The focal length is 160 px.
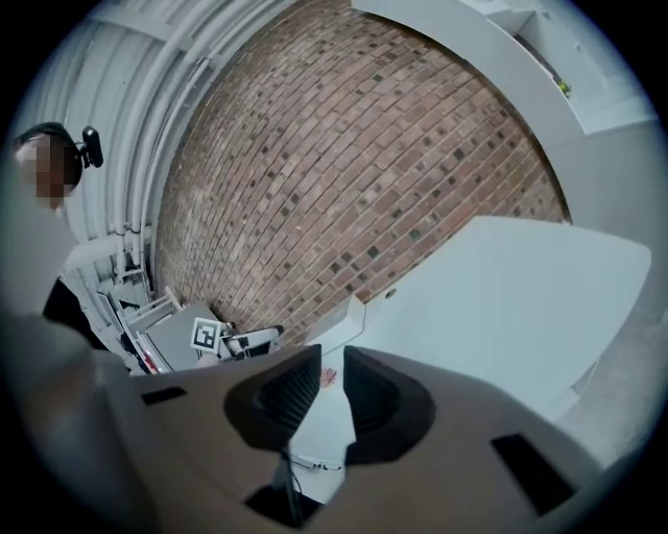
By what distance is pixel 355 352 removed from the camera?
0.312 ft

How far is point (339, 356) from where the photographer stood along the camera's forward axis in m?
0.521

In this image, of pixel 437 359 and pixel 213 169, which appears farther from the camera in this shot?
pixel 213 169

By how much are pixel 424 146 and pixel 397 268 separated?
1.684 feet

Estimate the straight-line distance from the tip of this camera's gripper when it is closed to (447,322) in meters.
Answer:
0.315

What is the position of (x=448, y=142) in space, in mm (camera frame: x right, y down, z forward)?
(436, -500, 439)

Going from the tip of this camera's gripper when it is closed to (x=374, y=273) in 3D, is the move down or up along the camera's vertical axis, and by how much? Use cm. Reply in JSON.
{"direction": "up", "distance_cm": 3.3}

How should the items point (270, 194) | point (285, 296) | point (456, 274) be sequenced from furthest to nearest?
point (285, 296)
point (270, 194)
point (456, 274)

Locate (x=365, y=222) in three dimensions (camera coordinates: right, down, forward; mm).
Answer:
(117, -192, 624)

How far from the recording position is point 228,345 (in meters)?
0.266

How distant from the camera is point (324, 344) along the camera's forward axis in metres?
0.593

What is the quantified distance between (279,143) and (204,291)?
4.013 feet

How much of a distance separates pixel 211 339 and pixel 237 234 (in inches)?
28.26

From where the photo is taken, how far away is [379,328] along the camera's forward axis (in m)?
0.489

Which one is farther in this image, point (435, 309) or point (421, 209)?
point (421, 209)

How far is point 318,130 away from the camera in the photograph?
53.8cm

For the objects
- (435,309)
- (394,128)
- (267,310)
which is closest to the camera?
(435,309)

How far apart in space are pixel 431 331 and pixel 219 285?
1248 mm

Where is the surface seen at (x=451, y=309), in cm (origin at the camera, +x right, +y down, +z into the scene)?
(26.2, 9.2, 31.0)

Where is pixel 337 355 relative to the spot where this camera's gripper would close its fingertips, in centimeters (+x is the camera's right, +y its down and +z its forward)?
(0.9, 26.5, 43.2)

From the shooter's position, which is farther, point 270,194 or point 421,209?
point 270,194

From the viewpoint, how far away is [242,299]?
3.121 ft

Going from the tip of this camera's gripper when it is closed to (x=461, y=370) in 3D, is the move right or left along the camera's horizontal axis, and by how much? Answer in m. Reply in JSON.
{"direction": "right", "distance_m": 0.208}

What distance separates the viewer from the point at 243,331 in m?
1.067

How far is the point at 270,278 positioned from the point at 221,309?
0.645 meters

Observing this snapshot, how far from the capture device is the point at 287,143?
0.581 m

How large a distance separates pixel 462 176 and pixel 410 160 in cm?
22.3
